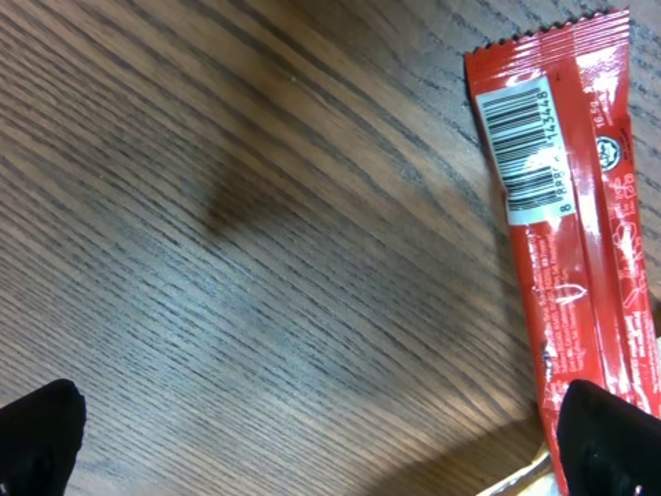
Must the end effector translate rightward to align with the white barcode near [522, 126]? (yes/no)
yes
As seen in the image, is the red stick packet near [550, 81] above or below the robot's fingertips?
above
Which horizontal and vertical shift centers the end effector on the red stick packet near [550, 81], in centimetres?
right: 5.4 centimetres; up: 6.2 centimetres
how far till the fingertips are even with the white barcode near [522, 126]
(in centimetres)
3.5 centimetres
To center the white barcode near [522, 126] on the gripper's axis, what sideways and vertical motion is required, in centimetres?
right: 4.9 centimetres; up: 5.2 centimetres
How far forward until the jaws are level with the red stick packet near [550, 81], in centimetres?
3.6 centimetres
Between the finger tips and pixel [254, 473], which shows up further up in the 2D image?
the finger tips
